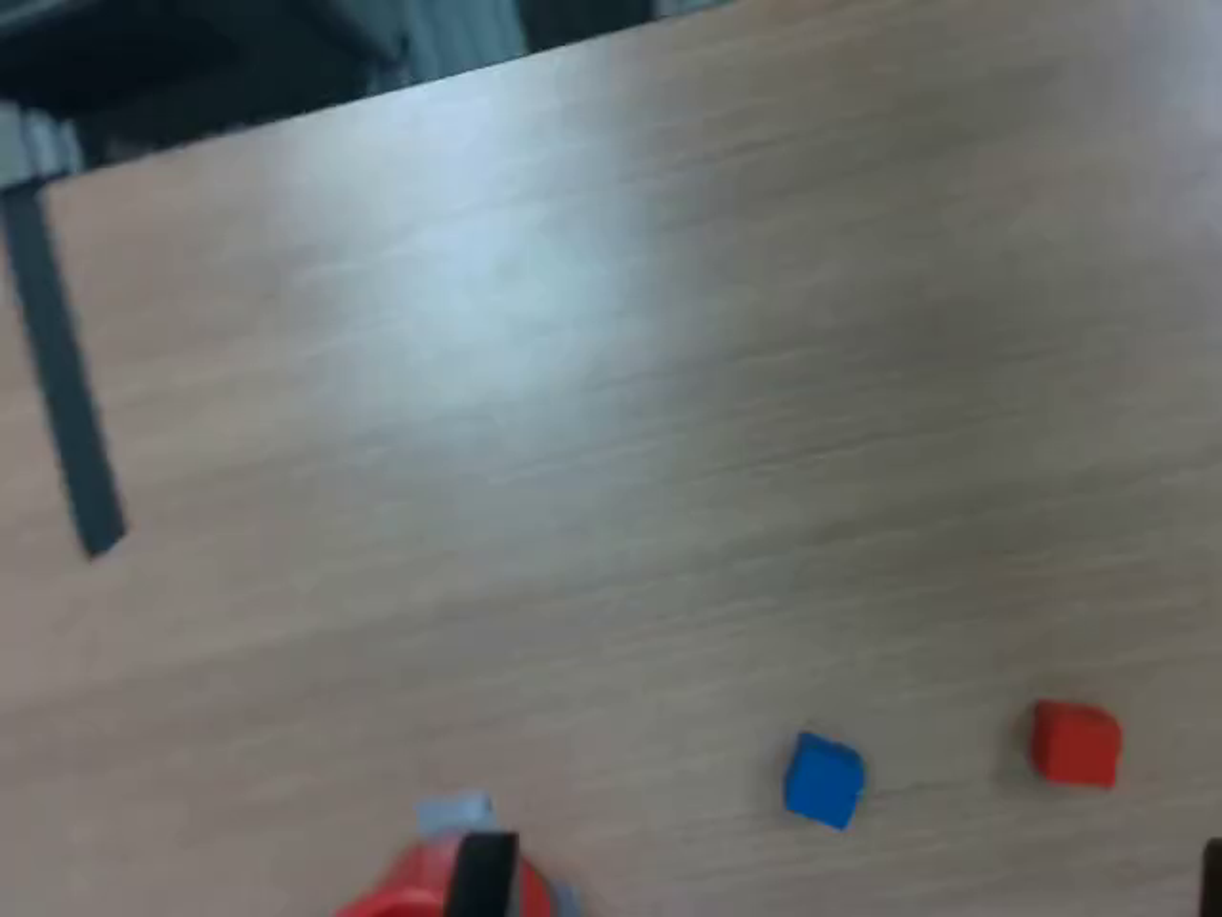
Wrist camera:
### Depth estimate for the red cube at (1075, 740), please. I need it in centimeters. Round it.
45

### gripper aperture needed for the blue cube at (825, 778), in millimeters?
28

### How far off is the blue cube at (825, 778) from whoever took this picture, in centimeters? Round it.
46

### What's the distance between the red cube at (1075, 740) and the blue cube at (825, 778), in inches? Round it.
4

